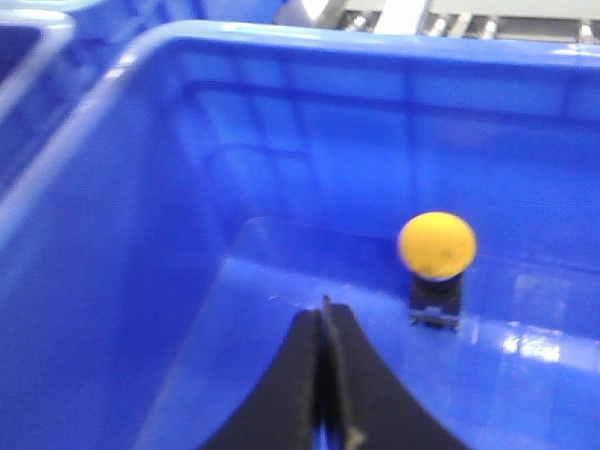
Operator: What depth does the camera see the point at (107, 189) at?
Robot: 263 mm
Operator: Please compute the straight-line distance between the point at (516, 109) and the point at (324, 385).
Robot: 191 mm
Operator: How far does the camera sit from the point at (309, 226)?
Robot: 386 mm
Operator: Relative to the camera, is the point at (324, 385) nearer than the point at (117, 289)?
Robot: yes
